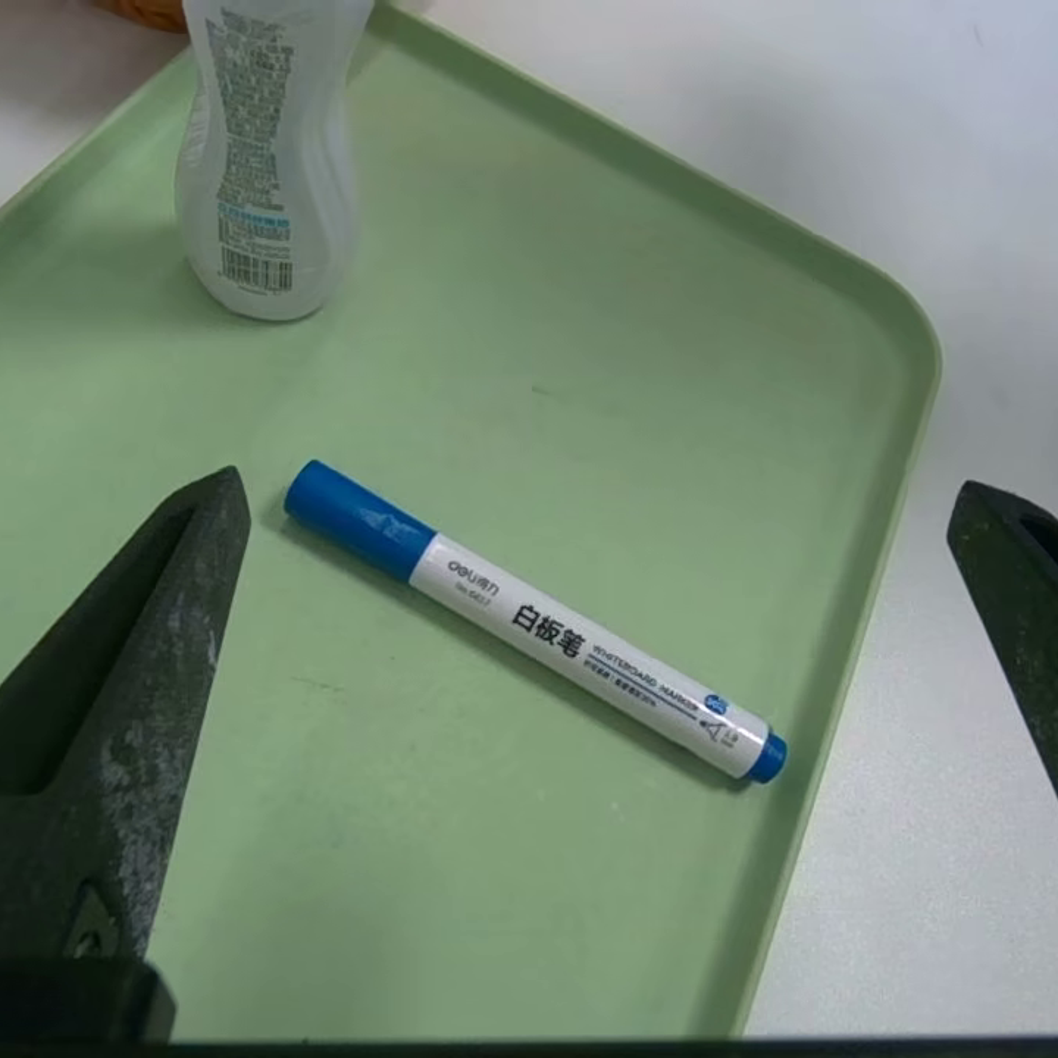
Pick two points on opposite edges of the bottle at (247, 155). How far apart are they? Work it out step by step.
Real size ≈ 4.1 cm
Endpoints: (181, 152), (350, 161)
Apparent size = √((350 - 181)² + (161 - 152)²) = 169 px
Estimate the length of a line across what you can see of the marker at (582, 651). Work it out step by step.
Real size ≈ 14.5 cm
Endpoints: (293, 481), (780, 768)
Apparent size = √((780 - 293)² + (768 - 481)²) = 565 px
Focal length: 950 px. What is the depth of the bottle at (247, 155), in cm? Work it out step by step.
Distance from the camera = focal length × real size / apparent size = 950 × 4.1 / 169 = 23.0 cm
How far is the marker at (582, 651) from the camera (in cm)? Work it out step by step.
Distance from the camera = focal length × real size / apparent size = 950 × 14.5 / 565 = 24.4 cm
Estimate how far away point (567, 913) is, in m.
0.227
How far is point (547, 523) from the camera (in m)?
0.271
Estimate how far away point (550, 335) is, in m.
0.301
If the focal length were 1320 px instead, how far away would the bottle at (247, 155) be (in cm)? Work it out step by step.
Distance from the camera = focal length × real size / apparent size = 1320 × 4.1 / 169 = 32.0 cm
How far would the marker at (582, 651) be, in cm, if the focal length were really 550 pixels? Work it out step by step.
Distance from the camera = focal length × real size / apparent size = 550 × 14.5 / 565 = 14.1 cm
